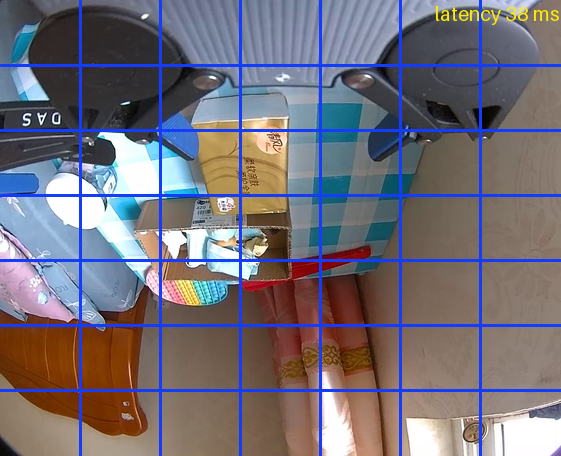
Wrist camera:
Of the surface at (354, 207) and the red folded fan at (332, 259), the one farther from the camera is the red folded fan at (332, 259).
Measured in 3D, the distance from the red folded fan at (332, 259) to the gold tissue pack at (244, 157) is 32 cm.
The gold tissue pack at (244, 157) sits 26 cm from the camera.
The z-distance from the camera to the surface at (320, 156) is 34 cm.
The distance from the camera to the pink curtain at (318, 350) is 53 cm.
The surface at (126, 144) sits 30 cm from the camera.
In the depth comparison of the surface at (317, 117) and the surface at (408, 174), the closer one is the surface at (317, 117).
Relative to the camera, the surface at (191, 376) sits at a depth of 101 cm.
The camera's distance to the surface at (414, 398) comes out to 35 cm.
